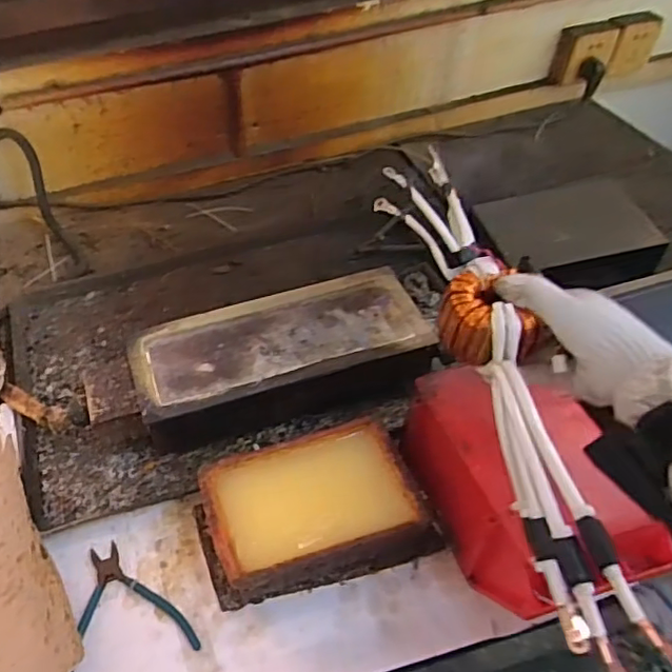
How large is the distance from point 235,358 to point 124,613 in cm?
29.4

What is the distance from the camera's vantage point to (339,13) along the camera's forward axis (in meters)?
1.03

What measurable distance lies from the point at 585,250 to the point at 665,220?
0.34 metres

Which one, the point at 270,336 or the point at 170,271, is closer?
the point at 270,336

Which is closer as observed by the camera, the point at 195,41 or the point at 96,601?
the point at 96,601

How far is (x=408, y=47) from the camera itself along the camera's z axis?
1.12 meters

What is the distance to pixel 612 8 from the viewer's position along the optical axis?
1252 millimetres

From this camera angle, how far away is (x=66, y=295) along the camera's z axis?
875 millimetres

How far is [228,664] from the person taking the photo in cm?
53.6

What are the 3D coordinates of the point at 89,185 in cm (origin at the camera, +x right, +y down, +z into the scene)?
(-45.2, -27.2, 108.1)

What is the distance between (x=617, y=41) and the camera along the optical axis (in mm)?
1247

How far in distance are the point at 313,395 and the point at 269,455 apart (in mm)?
131

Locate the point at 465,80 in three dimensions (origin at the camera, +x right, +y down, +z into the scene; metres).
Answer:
(0.223, -0.459, 1.202)

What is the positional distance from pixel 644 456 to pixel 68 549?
53.4 centimetres

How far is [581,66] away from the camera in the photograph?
1246 mm

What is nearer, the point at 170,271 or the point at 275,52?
the point at 170,271

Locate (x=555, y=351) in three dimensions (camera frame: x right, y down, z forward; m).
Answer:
(0.171, 0.015, 0.525)

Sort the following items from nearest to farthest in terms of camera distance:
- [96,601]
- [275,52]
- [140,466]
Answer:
[96,601], [140,466], [275,52]

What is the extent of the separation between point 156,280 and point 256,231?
19.9cm

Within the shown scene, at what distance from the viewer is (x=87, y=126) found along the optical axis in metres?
0.98

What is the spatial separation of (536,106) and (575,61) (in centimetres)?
9.5

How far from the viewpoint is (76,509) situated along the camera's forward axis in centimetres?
63.9

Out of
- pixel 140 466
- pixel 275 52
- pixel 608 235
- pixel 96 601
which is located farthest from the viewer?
pixel 275 52
